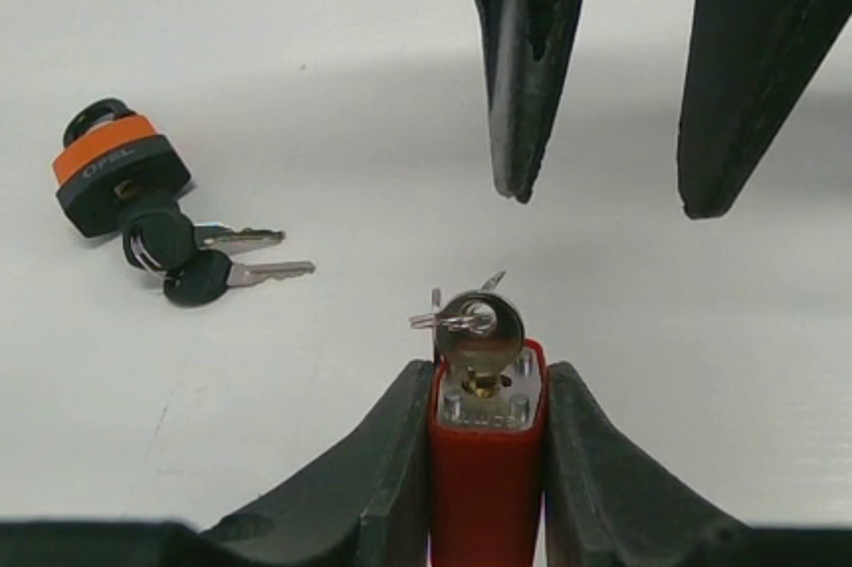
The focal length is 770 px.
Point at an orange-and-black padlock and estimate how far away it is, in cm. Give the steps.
Position in the image: (119, 171)
Endpoints: (55, 198), (158, 134)
Apparent size = √((158 - 55)² + (198 - 134)²) = 121 px
Physical size ≈ 4.4 cm
Depth = focal length × physical size / apparent size = 770 × 4.4 / 121 = 28.0 cm
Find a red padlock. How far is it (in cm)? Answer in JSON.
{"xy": [484, 486], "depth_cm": 11.8}
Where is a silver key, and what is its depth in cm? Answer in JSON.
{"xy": [480, 324], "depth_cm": 12.8}
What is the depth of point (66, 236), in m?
0.305
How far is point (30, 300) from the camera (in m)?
0.287
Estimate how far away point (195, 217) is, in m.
0.298
